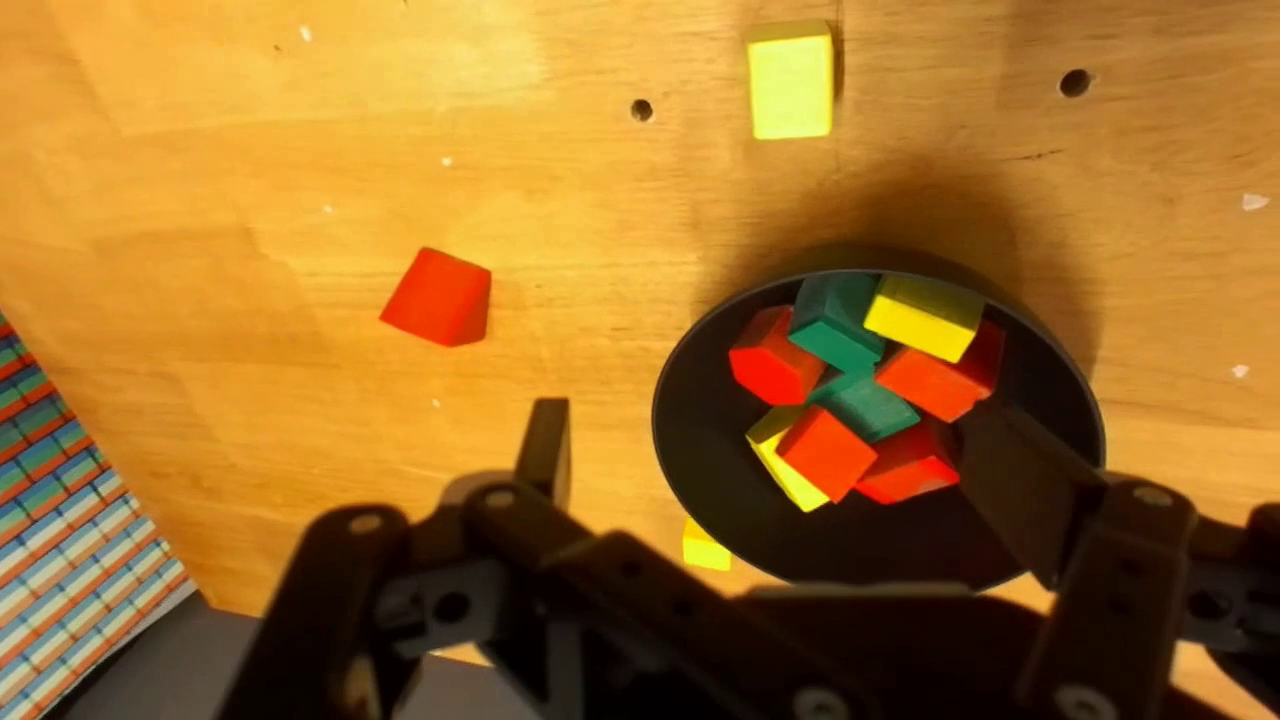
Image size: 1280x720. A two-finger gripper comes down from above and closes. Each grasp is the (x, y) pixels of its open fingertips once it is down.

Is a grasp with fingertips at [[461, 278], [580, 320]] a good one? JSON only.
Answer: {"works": false, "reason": "finger_hits_object"}

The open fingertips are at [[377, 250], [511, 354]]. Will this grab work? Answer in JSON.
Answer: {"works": true}

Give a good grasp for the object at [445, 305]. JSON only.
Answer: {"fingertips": [[396, 251], [496, 348]]}

